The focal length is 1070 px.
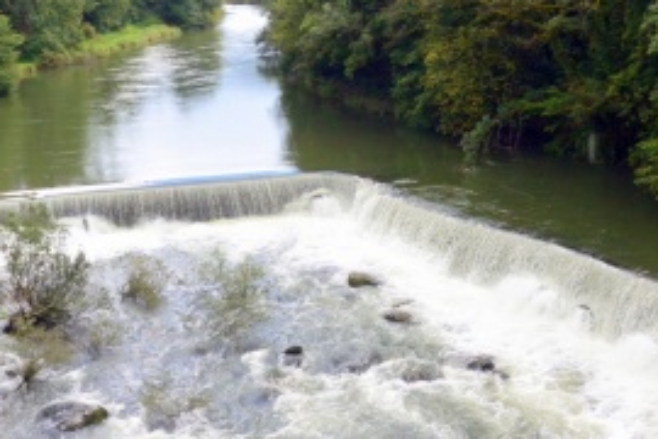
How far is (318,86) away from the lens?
123ft

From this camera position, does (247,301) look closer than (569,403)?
No

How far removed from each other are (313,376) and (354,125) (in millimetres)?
17907

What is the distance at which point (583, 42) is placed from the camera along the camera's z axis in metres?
24.0

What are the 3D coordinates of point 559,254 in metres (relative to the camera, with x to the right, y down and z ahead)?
(3.61, 0.56, 16.50)

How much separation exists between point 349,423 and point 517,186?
1035 cm

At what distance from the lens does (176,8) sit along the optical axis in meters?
69.4

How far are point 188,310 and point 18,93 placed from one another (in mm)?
26444

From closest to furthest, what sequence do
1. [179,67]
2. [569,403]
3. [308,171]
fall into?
1. [569,403]
2. [308,171]
3. [179,67]

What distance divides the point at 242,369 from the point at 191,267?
4.94m

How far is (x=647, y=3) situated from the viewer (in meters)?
20.7

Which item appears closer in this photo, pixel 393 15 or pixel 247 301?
pixel 247 301

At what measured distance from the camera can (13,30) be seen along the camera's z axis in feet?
159

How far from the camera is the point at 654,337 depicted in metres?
14.3

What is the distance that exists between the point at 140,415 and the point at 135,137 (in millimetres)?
17241

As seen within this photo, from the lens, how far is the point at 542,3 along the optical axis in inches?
925

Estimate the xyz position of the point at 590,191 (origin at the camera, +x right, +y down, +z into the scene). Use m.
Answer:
(5.34, -0.57, 21.39)

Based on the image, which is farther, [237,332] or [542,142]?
[542,142]

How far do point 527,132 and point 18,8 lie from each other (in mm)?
30400

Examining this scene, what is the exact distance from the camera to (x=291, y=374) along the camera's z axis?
48.8 feet

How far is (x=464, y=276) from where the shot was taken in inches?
714

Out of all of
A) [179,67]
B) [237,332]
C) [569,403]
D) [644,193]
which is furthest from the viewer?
[179,67]

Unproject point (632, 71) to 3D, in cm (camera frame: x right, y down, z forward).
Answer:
(602, -294, 2073)
